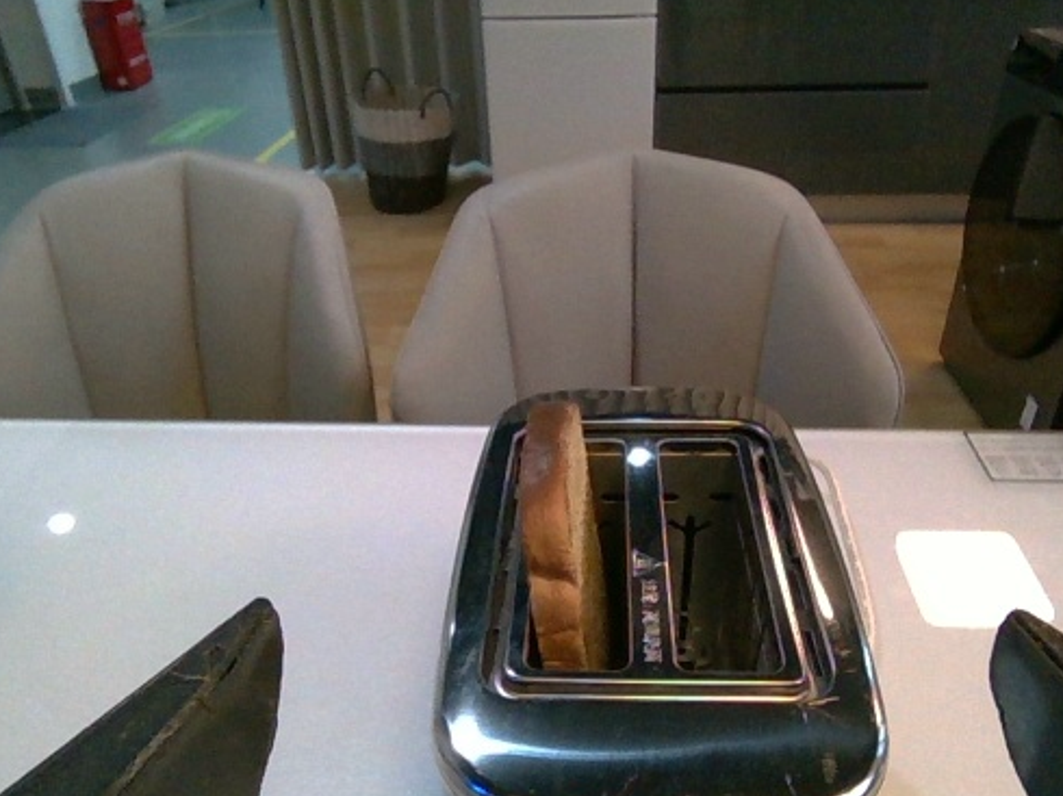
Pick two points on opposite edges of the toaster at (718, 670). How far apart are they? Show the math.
Real size ~ 14.9 cm
Opposite edges: (439, 670), (873, 670)
Apparent size = 873 - 439 = 434 px
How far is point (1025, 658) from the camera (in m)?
0.094
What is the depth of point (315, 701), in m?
0.526
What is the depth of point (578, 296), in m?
0.894
